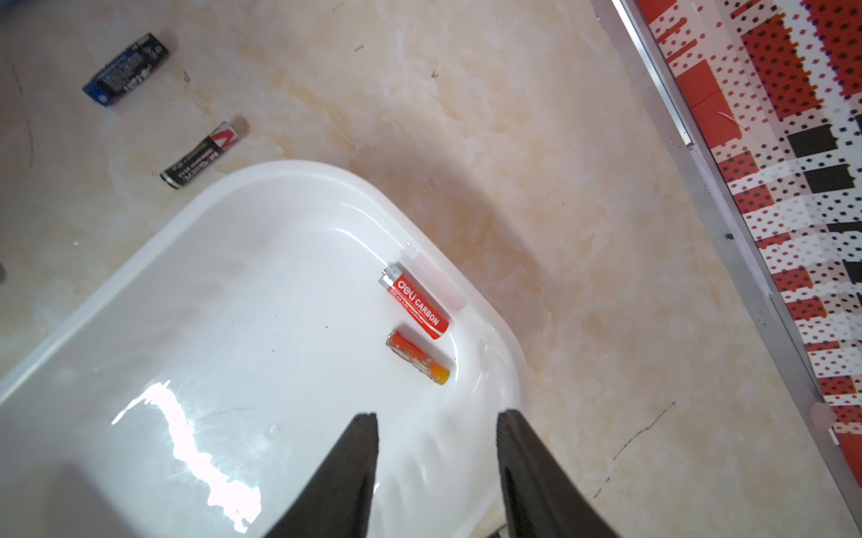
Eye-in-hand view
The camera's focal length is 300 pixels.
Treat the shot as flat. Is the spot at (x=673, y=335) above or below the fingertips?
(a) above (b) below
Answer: a
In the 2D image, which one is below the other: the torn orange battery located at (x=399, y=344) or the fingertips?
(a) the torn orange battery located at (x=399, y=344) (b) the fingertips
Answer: b
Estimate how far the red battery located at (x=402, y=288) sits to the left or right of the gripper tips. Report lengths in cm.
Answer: 2.0 cm to the left
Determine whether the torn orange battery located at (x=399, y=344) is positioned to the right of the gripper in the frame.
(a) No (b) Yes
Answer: a
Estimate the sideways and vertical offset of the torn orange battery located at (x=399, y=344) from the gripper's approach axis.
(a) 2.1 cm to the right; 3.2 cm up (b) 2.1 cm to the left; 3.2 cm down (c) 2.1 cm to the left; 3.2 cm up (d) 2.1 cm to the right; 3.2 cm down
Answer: b
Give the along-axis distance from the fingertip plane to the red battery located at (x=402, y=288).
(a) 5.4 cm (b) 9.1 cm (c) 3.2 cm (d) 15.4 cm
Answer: b
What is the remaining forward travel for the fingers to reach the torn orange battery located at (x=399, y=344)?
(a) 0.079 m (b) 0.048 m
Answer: a
